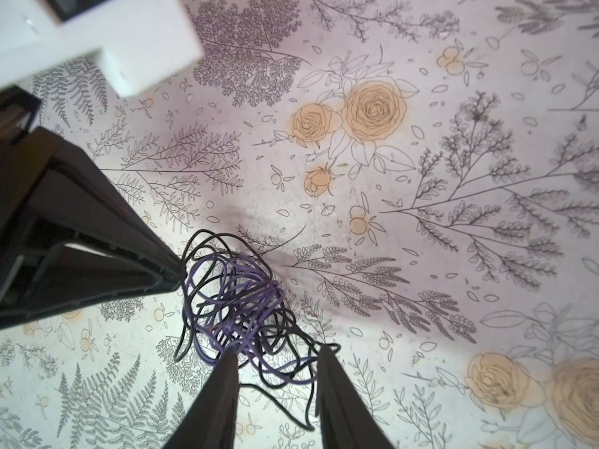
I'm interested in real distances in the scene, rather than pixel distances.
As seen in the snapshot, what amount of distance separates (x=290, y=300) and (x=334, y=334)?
0.034 meters

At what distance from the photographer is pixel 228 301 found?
159 millimetres

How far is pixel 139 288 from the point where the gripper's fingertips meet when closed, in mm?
82

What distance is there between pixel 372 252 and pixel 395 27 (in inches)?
5.52

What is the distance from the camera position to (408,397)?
0.154 meters

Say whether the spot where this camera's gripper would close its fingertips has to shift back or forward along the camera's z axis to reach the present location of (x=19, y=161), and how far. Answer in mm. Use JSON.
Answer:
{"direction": "back", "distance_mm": 17}

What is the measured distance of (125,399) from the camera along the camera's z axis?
19.2 cm

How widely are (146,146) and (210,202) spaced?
81mm

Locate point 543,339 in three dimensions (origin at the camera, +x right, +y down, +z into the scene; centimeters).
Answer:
(12.6, 5.6, 14.4)

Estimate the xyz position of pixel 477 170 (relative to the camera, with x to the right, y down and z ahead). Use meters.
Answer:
(0.103, -0.030, 0.155)

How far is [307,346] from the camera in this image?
0.167 m

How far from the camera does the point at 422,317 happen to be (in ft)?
0.510

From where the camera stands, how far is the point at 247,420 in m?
0.172

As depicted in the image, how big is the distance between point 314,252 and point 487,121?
12.5 cm

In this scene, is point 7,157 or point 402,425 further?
point 402,425

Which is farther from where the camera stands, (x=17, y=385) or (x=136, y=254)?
(x=17, y=385)

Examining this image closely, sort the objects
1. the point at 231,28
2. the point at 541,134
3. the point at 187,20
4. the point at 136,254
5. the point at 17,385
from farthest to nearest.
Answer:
1. the point at 17,385
2. the point at 231,28
3. the point at 541,134
4. the point at 136,254
5. the point at 187,20

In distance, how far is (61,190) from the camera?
3.34 inches

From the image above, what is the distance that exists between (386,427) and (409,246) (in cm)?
10.0

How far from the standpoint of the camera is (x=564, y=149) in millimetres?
148

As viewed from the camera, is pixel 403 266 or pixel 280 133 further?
pixel 280 133

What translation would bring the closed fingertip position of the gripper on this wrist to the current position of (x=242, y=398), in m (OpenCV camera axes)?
(-0.030, 0.064, 0.078)

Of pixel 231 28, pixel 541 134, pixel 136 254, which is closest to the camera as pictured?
pixel 136 254

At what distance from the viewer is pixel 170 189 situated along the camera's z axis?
0.197 meters

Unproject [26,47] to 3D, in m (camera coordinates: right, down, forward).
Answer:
(-0.068, -0.041, 0.055)

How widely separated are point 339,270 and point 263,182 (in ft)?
0.258

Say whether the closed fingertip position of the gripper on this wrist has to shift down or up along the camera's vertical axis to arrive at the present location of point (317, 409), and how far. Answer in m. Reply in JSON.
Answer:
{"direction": "down", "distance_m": 0.061}
